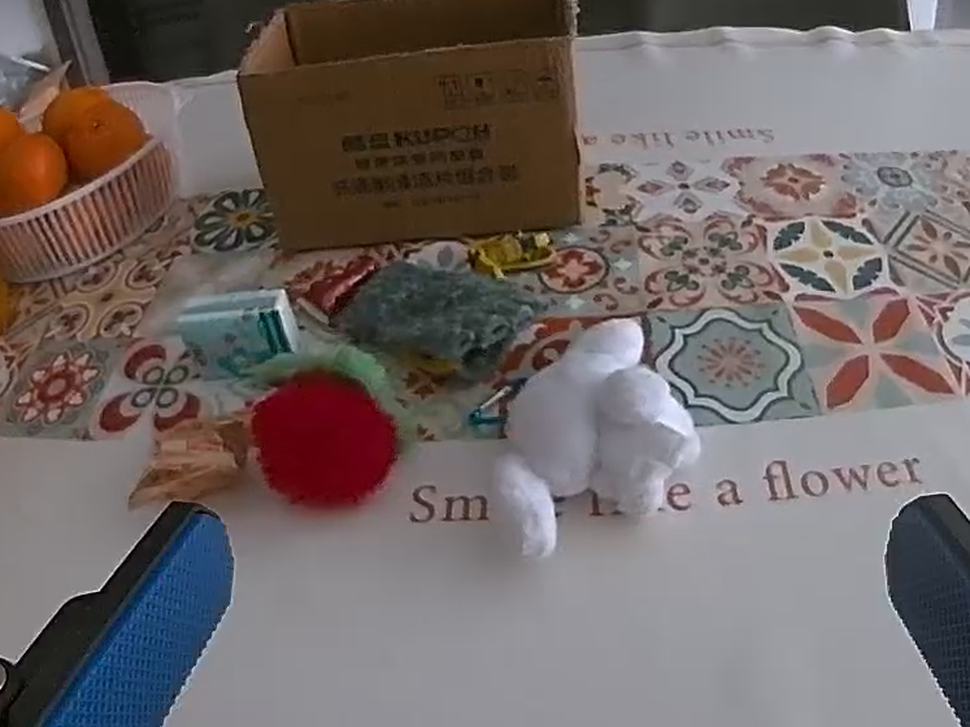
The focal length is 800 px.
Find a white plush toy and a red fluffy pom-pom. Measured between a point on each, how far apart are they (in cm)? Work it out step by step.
White plush toy: pixel (599, 418), depth ≈ 38.5 cm
Red fluffy pom-pom: pixel (325, 434), depth ≈ 39.0 cm
Gap in the image plane ≈ 13.9 cm
Depth gap = 39.0 - 38.5 = 0.5 cm
Straight-line distance = √(gap in the image plane² + depth gap²) = √(13.9² + 0.5²) = 13.9 cm
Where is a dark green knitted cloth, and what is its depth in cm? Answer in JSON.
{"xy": [436, 322], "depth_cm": 47.0}
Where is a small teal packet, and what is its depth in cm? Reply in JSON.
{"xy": [248, 326], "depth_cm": 46.4}
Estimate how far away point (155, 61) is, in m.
1.864
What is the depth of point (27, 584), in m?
0.362
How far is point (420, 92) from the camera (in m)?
0.517
